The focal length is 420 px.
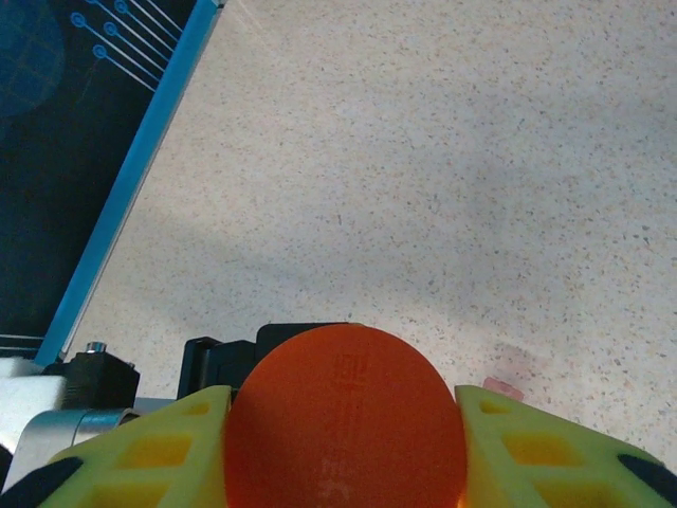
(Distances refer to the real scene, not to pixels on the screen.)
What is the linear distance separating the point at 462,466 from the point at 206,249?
49.2 centimetres

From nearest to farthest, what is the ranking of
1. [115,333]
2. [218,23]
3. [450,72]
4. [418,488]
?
1. [418,488]
2. [450,72]
3. [115,333]
4. [218,23]

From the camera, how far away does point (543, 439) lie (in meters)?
0.068

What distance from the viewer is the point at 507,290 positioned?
13.81 inches

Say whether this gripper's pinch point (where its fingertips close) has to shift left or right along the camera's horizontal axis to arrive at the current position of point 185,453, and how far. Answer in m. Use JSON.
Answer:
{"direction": "left", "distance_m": 0.027}

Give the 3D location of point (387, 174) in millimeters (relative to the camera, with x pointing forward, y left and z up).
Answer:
(431, -49, 87)

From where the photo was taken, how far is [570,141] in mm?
359

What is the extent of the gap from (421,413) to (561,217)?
1.063ft

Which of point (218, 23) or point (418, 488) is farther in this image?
point (218, 23)

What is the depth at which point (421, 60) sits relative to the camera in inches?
17.63

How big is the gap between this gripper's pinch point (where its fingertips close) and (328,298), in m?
0.331

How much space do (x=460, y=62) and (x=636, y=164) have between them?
195 mm

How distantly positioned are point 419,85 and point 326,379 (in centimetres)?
42.5

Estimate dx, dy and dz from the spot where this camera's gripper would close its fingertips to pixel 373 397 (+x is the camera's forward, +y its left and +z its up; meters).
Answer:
(-0.013, -0.005, 0.008)

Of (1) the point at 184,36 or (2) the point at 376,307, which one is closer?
(2) the point at 376,307

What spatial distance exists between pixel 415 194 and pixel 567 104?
15.5 centimetres

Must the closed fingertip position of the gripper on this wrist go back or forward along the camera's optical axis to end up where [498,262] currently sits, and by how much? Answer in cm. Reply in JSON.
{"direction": "forward", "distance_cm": 26.7}

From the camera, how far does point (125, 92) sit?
632mm

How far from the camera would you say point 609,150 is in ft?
1.124

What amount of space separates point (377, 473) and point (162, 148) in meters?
0.631

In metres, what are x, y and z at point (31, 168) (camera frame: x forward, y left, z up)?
(0.557, 0.420, 0.122)

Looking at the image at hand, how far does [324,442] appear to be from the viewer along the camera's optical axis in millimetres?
77

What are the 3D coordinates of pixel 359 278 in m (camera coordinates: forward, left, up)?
(0.415, -0.019, -0.021)

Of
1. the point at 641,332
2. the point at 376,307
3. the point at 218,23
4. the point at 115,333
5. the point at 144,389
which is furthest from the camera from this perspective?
the point at 218,23

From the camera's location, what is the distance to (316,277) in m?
0.436

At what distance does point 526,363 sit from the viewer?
0.330 metres

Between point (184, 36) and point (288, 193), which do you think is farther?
point (184, 36)
